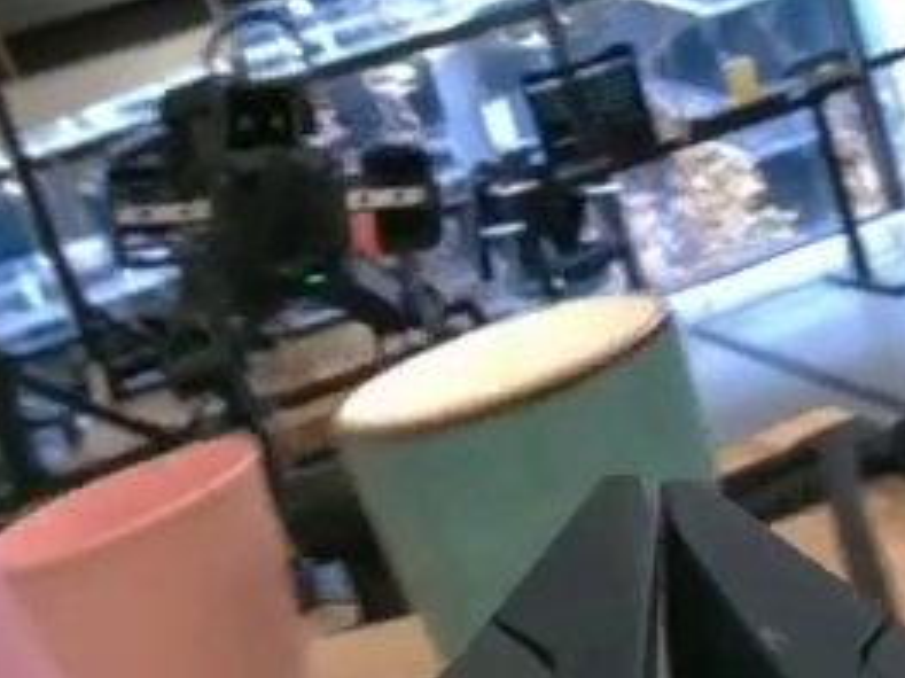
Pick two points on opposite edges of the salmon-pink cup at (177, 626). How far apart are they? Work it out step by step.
Real span ≈ 6.7 cm
Edge pixels: (56, 663), (293, 591)
Span in the image = √((293 − 56)² + (663 − 591)²) = 248 px
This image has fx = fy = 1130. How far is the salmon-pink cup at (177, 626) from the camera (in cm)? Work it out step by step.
Distance from the camera = focal length × real span / span in the image = 1130 × 6.7 / 248 = 30.5 cm
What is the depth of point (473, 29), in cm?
490.9
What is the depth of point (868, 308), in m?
4.996
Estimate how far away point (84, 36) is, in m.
4.673
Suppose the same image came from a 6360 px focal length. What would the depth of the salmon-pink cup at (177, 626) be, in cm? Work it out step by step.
Distance from the camera = focal length × real span / span in the image = 6360 × 6.7 / 248 = 171.8 cm
